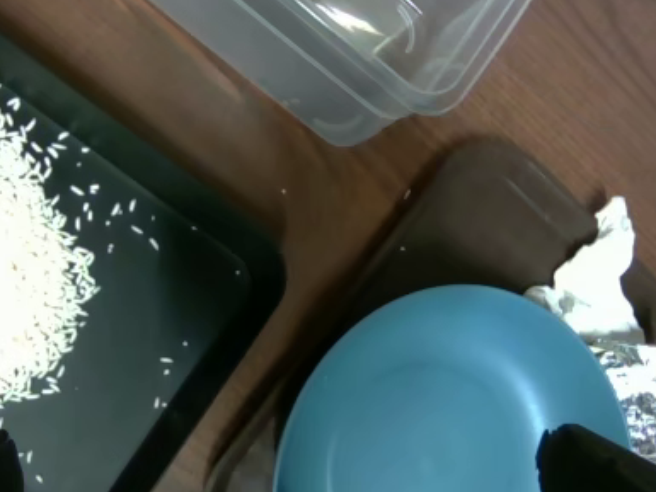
**The blue bowl at column 443, row 431: left or right of the hand? Answer in JSON.**
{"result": "right"}

**Quick one: lateral offset from the jaws to the wrapper at column 631, row 346 in centimetres? Answer in JSON. Use signs: + is left.**
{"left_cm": -20.8}

**Fingertips to the black tray at column 172, row 297: how far in centimetres? Answer in JSON.**
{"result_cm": 20.0}

**If the gripper moves 10 cm in the direction it points, is it still short of the wrapper at column 631, row 346, or not? Answer in JSON.**
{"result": true}

**Distance the end effector must still advance to come level with the blue bowl at column 443, row 431 in centimetres? Answer in JSON.**
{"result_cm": 17.1}

